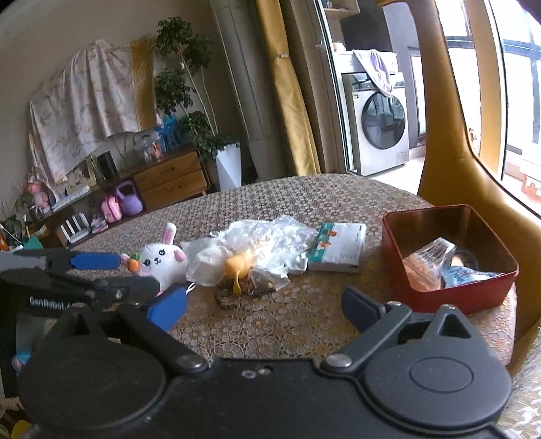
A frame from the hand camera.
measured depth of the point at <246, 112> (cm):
169
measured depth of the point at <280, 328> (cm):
33
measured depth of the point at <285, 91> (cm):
145
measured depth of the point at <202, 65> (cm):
152
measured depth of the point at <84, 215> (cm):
172
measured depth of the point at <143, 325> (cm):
7
